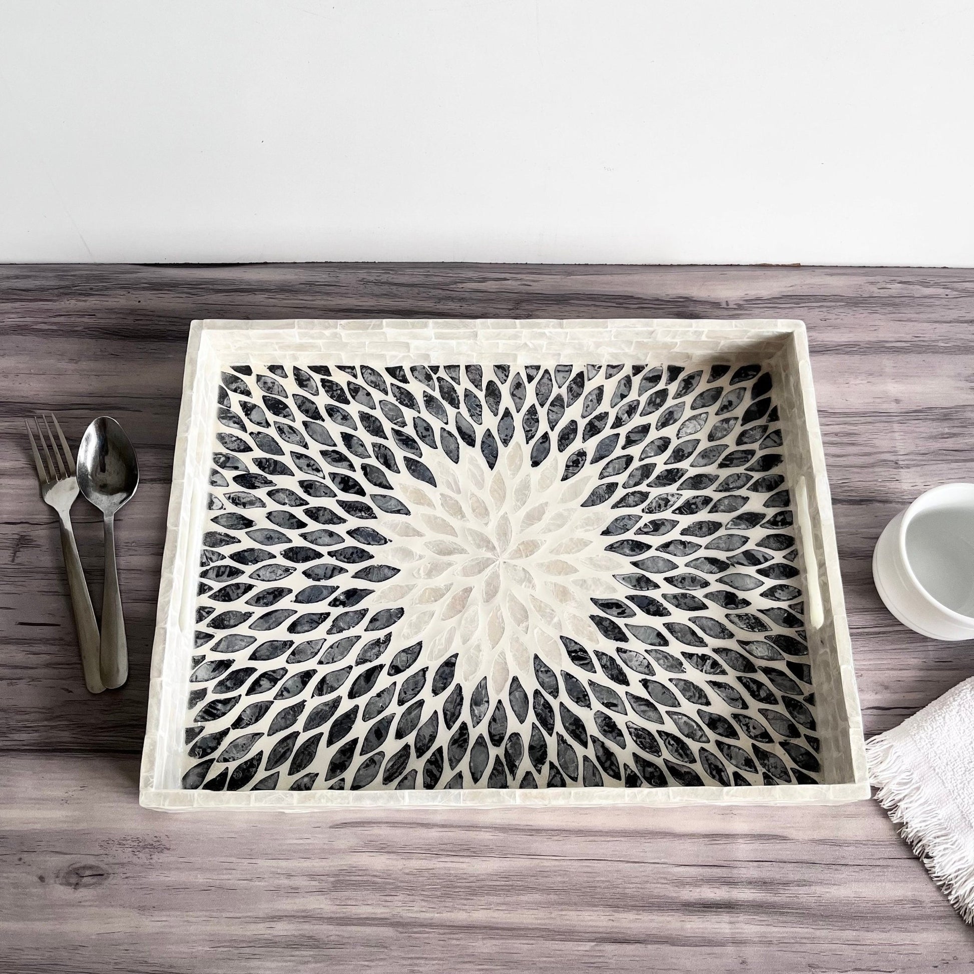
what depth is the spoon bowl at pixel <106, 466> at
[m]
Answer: 0.762m
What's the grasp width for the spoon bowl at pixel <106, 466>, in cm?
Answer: 3.8cm
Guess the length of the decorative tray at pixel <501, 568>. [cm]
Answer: 40.4cm
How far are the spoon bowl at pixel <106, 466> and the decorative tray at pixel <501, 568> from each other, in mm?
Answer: 260mm
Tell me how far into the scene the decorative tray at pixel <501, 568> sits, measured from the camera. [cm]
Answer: 72.6cm
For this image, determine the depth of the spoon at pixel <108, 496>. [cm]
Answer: 75.6cm
